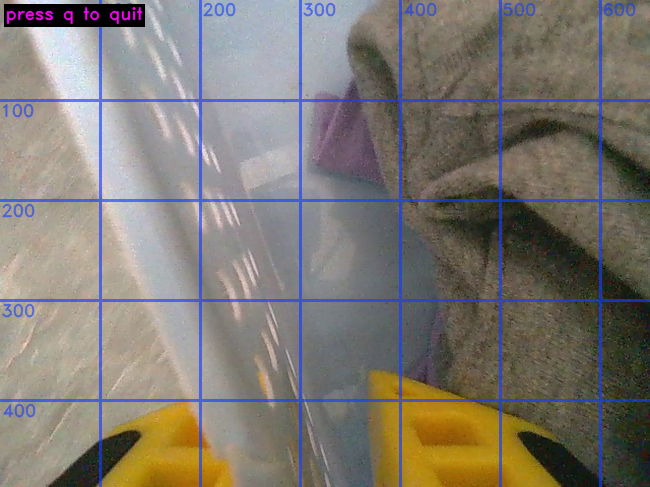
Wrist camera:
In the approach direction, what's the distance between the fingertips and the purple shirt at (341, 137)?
6.1 cm
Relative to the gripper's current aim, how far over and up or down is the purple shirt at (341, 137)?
right: 0.3 cm; up: 4.6 cm
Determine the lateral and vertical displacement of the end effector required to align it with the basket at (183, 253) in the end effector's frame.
left: 2.1 cm; up: 4.7 cm
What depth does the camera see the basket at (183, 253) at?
5.5 cm
